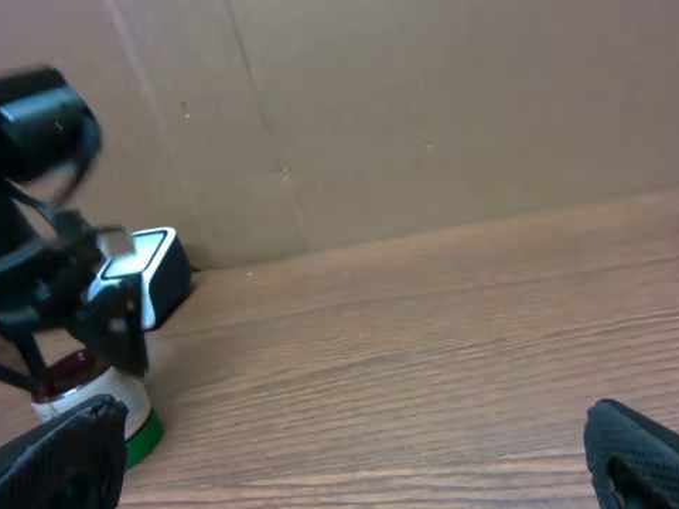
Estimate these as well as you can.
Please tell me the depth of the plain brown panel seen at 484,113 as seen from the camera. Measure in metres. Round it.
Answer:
0.54 m
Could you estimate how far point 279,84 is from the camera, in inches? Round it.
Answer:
22 in
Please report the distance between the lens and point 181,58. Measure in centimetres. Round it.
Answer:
56 cm
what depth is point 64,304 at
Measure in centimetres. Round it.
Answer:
31 cm
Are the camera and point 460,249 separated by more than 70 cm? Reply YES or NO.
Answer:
NO
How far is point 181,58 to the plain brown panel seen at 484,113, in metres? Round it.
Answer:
0.37 m
